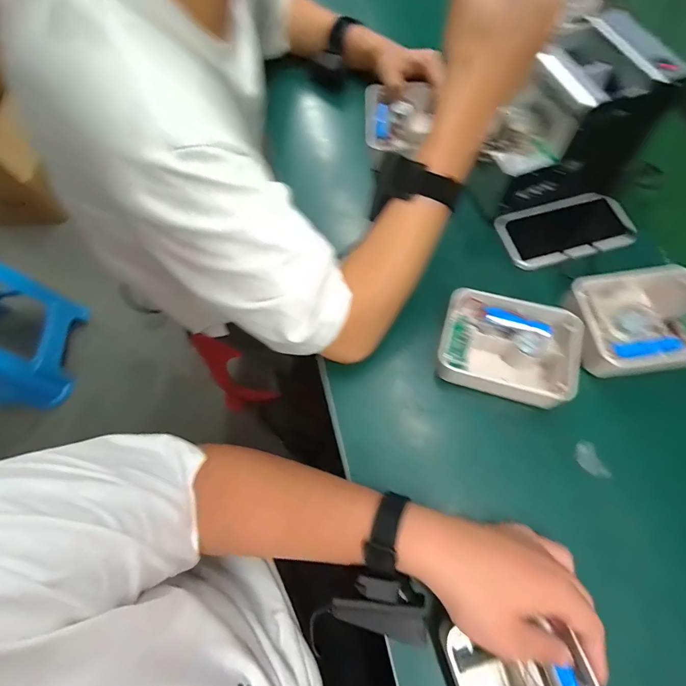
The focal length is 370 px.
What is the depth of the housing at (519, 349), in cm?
40.0
